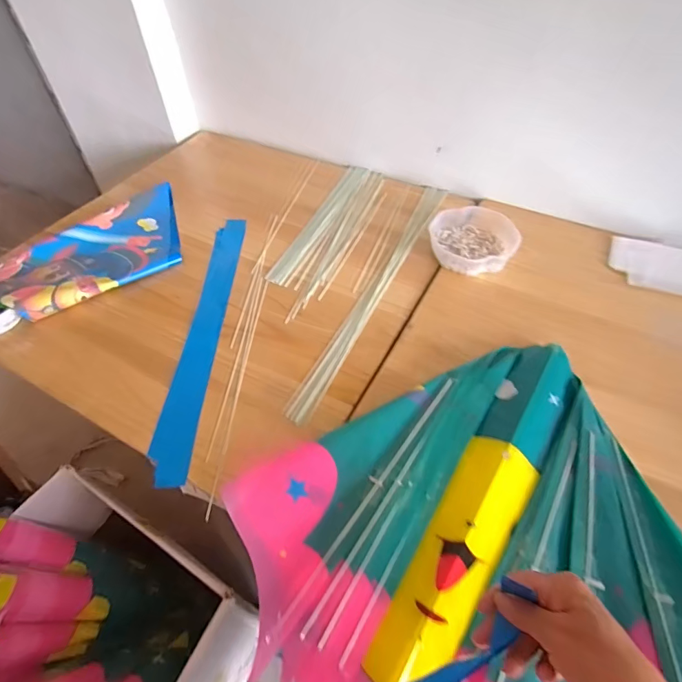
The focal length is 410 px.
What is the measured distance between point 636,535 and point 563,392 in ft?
0.612

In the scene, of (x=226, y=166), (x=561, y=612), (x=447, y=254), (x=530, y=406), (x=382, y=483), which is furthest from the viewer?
(x=226, y=166)

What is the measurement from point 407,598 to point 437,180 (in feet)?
3.361

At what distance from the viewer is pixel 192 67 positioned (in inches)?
41.55

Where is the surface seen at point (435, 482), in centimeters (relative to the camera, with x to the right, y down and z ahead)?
(11.3, 16.9, 49.0)

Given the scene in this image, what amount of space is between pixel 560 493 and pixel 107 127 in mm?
1641

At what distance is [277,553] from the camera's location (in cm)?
45.8

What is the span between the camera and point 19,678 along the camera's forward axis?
0.487 metres

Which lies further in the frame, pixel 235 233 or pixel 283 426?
pixel 235 233

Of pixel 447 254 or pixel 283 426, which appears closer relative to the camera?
pixel 283 426

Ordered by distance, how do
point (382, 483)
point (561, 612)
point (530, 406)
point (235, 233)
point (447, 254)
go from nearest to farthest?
point (561, 612) → point (382, 483) → point (530, 406) → point (447, 254) → point (235, 233)

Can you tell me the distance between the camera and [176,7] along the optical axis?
3.183 ft

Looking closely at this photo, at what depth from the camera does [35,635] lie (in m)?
0.494

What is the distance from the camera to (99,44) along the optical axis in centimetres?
124.9

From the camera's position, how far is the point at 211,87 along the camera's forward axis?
3.589ft

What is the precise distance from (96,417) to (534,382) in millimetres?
609

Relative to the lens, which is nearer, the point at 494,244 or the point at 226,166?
the point at 494,244

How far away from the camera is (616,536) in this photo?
1.464 ft

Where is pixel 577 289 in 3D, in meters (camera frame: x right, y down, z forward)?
(0.438, -0.095, 0.760)

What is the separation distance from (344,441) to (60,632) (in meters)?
0.432

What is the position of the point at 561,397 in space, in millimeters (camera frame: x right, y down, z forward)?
(301, 78, 561)

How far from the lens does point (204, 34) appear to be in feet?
3.345

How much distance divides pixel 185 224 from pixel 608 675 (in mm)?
1164
